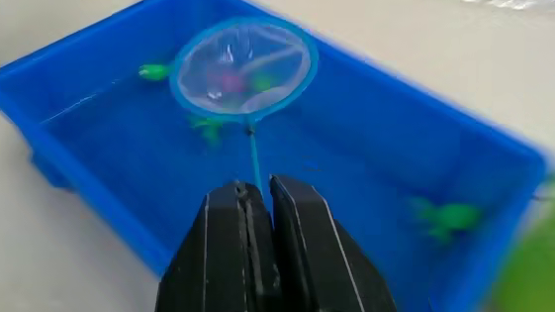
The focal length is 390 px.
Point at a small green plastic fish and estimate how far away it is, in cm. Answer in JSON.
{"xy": [452, 218], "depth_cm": 22.3}
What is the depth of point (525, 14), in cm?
38.4
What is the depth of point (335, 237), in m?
0.07
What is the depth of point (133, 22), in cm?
30.9
